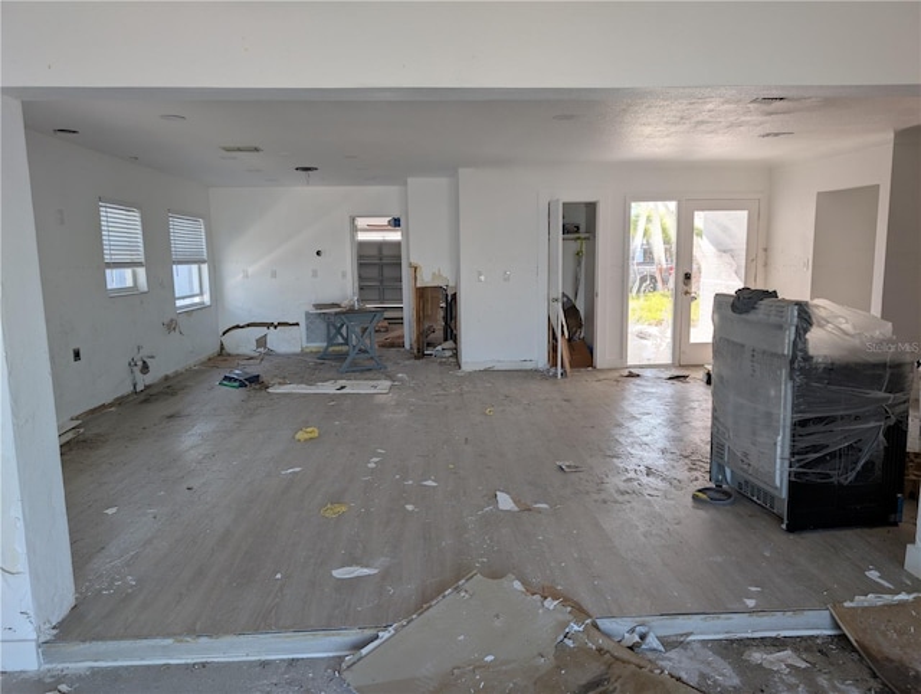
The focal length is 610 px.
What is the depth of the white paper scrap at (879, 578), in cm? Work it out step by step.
Edges: (866, 570), (894, 589)
Real size ≈ 14.0 cm
Size in the image = √((894 - 866)² + (589 - 570)²) = 34 px
Distance from the camera = focal length · real size / size in the image = 610 · 14.0 / 34 = 251.2 cm
